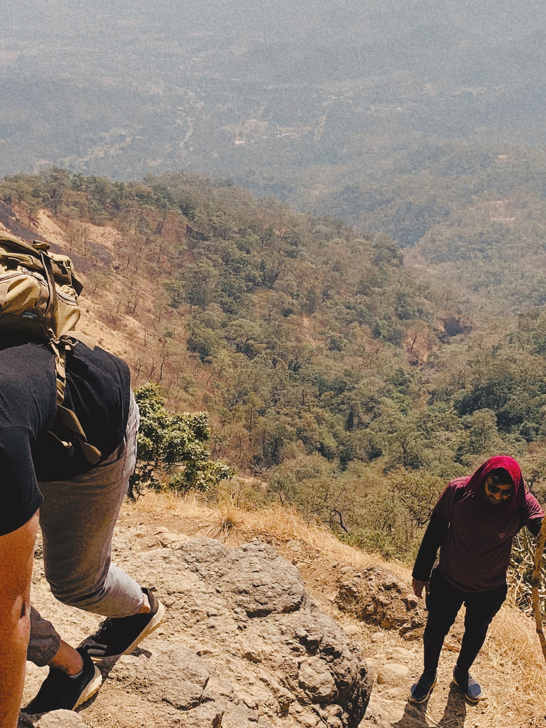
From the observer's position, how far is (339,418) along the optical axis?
193ft

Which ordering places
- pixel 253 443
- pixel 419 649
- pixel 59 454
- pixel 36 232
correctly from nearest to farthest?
pixel 59 454, pixel 419 649, pixel 253 443, pixel 36 232

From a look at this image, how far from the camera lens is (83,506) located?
7.99 ft

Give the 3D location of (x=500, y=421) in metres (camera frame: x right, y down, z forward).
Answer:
(18.22, 4.69, 62.76)

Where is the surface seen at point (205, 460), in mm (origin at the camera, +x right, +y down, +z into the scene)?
(-1433, 2029, 16031)

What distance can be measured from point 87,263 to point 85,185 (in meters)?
18.7

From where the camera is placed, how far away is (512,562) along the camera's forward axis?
8.25 metres

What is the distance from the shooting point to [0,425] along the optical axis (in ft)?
5.90

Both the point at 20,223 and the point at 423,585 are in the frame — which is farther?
the point at 20,223

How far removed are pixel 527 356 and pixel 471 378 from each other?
8277 mm

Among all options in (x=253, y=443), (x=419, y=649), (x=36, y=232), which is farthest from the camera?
(x=36, y=232)

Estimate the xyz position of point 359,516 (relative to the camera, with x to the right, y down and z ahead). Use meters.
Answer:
(2.81, 5.03, 25.24)

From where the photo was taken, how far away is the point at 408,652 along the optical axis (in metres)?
5.59

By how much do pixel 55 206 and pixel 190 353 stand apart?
2063 centimetres

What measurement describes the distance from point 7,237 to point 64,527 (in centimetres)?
95

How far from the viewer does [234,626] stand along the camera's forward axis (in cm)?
419

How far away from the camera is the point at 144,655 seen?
339 centimetres

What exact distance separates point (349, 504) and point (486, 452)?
83.9ft

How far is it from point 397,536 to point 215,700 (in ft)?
60.7

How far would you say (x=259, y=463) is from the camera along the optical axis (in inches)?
1939

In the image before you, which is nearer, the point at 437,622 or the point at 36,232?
the point at 437,622

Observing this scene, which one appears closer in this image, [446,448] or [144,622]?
[144,622]

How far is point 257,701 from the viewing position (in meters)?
3.70
